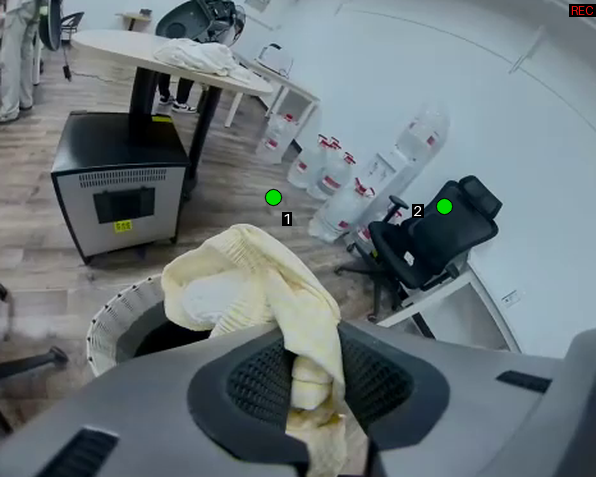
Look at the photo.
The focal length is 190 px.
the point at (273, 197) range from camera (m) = 1.70
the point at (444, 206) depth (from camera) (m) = 1.19
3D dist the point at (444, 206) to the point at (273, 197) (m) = 1.41
